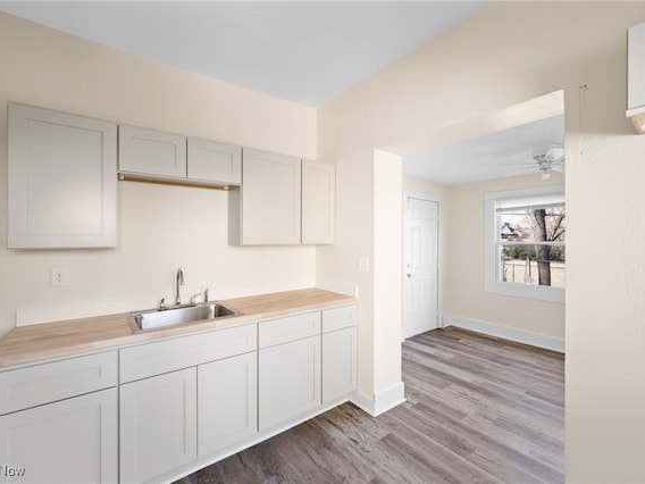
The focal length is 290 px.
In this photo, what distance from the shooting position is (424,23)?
1784 millimetres

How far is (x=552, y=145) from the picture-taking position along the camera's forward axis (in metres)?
2.74

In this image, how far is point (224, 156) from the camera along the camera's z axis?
215 centimetres

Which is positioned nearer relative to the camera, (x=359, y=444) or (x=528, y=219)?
(x=359, y=444)

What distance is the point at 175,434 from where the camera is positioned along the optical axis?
1.68 metres

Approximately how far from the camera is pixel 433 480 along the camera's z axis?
174 centimetres

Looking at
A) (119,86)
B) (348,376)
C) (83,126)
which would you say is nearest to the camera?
(83,126)

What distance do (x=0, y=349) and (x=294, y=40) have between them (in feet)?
7.70

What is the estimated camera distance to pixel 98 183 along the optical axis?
5.65 ft

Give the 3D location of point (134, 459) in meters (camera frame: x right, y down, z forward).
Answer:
(-1.00, 1.16, 1.55)

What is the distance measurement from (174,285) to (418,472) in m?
2.08

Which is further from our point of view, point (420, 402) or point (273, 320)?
point (420, 402)

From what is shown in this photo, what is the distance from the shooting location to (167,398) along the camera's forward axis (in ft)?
5.42

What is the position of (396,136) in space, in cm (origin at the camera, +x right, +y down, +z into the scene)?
(56, -79, 217)

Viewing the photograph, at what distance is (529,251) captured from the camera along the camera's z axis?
4225mm

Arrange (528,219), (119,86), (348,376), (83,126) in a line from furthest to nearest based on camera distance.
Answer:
(528,219), (348,376), (119,86), (83,126)

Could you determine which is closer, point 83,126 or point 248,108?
point 83,126

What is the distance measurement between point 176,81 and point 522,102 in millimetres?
2345

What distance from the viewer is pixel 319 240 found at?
2.66 metres

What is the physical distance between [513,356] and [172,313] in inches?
155

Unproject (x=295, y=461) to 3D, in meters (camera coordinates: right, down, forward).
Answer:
(-0.17, 1.42, 1.87)

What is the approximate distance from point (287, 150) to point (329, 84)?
0.69 meters

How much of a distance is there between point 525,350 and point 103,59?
17.4ft
